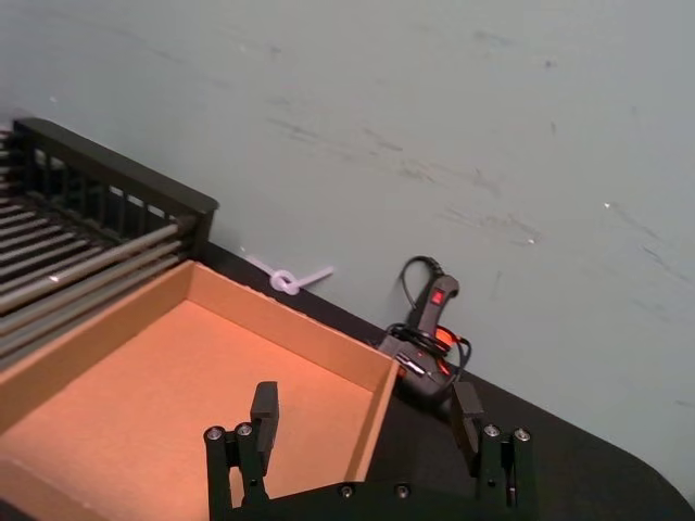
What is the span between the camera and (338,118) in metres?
0.39

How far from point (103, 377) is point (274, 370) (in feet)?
0.40

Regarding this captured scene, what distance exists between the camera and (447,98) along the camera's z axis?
1.155ft

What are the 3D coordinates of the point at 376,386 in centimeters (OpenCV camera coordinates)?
(2.2, 10.1, 36.0)

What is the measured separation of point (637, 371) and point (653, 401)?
3.3cm

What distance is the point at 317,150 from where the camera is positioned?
0.41 metres

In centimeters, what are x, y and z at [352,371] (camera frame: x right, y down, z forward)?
(0.2, 8.9, 36.2)

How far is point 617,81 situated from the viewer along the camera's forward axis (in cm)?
31.0

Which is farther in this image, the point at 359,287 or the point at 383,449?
the point at 359,287

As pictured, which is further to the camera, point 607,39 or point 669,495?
point 669,495

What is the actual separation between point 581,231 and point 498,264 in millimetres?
71

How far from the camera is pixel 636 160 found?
1.059 feet

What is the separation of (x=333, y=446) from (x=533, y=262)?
0.749 feet

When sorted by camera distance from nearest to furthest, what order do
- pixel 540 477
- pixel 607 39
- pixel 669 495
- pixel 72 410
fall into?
pixel 72 410
pixel 607 39
pixel 540 477
pixel 669 495

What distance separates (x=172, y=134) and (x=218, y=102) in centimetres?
7.2

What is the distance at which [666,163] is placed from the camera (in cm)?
31.7

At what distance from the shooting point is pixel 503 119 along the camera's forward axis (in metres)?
0.34

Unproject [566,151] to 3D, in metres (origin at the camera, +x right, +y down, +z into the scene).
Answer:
(0.171, -0.092, 0.336)

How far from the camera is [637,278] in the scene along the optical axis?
0.35 metres

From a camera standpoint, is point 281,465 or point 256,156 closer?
point 281,465

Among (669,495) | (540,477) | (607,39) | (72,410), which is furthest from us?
(669,495)

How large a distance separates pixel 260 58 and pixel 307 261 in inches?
7.87

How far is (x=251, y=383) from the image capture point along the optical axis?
1.079 ft
